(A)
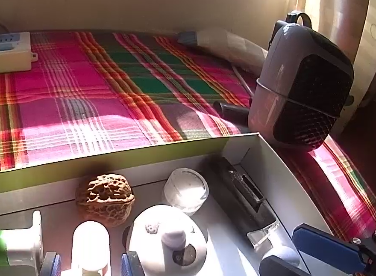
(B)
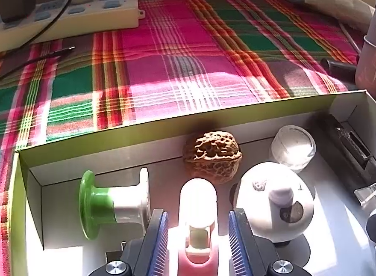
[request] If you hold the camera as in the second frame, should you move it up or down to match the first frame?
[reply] up
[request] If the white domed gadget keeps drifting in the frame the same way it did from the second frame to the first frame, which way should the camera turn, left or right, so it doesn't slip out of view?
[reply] left
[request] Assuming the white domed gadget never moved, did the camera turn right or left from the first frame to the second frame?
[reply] left
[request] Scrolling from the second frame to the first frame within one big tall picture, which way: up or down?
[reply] up
